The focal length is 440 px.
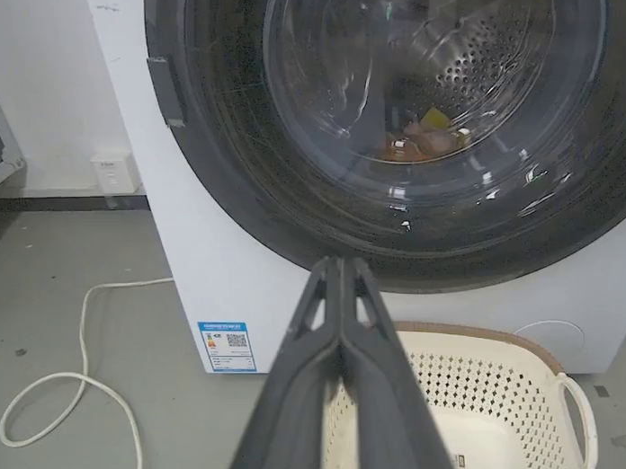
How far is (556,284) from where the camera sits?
52.5 cm

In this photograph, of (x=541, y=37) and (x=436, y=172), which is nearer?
(x=541, y=37)

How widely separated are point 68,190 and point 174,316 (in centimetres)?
59.4

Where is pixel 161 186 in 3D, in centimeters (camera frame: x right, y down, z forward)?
(-16.7, -5.3, 50.1)

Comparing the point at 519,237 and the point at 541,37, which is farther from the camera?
the point at 519,237

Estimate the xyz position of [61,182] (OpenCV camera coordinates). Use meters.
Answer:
(-0.656, -0.134, 1.193)

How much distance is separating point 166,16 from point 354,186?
9.52 inches

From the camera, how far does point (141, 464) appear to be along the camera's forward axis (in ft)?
1.990

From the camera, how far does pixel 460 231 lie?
460 millimetres

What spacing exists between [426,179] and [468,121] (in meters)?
0.076

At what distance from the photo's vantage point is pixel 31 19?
0.964 metres

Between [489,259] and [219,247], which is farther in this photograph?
[219,247]

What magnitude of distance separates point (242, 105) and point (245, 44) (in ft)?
0.179

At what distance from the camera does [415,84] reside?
1.463 ft

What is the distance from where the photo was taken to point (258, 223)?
477 mm

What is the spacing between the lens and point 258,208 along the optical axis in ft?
1.537

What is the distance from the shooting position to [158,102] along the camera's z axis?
41.0cm

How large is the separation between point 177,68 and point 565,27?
0.354 metres

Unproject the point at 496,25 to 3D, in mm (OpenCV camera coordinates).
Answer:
(172, -197, 401)

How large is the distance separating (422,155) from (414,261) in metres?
0.118

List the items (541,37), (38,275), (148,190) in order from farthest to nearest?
(38,275), (148,190), (541,37)

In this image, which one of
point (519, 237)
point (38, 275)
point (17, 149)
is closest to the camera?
point (519, 237)

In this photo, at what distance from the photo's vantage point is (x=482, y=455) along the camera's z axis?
563mm
